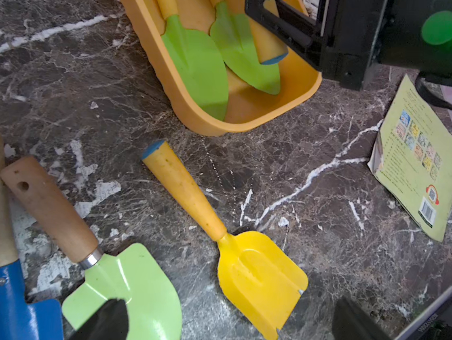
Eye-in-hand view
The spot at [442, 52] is 18.7cm above the work surface.
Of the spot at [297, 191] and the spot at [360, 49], the spot at [360, 49] is higher.
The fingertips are 16.6cm off the work surface.
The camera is 26.0cm above the work surface.
